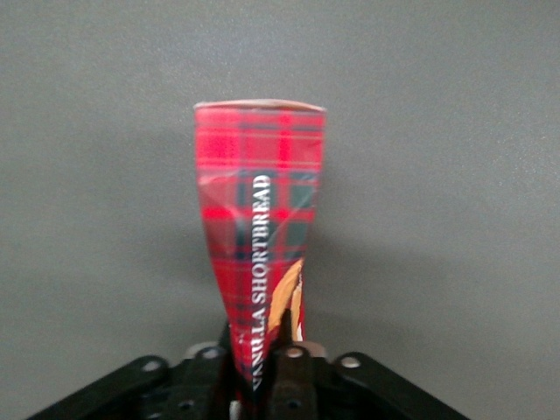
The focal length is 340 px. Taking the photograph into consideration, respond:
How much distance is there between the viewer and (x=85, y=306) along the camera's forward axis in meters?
0.206

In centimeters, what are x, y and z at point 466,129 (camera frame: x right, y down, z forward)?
(11.1, -5.1, 20.4)

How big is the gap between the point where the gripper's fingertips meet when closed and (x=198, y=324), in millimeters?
66

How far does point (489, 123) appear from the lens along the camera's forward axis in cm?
20.4

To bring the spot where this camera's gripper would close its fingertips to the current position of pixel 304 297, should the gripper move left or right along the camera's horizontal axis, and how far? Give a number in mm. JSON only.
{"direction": "right", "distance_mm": 26}

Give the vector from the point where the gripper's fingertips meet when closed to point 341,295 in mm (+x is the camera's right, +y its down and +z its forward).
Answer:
(50, -1, 51)

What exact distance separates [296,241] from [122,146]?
0.424 ft

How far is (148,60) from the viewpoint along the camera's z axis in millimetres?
186

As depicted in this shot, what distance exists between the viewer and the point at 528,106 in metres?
0.204

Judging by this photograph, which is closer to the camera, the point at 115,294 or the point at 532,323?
the point at 115,294

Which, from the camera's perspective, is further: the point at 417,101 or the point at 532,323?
the point at 532,323

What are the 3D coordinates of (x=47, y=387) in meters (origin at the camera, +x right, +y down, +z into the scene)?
(-0.147, 0.108, 0.212)

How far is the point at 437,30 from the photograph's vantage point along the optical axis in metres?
0.194

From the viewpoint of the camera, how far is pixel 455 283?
21.8cm

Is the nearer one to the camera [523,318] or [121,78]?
[121,78]

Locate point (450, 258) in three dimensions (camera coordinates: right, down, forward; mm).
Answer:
(107, 28, 216)

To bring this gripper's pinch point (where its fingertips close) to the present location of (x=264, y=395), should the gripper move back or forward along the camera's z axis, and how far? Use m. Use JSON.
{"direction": "back", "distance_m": 0.044}

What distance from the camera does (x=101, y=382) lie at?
0.331 ft

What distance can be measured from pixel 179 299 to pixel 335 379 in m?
0.129

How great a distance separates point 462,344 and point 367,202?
118 millimetres

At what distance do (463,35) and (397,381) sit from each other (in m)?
0.194

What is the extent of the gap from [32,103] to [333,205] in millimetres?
178

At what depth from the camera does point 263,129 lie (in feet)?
0.369

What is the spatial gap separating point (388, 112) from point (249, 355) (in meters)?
0.155

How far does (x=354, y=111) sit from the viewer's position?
0.198 metres
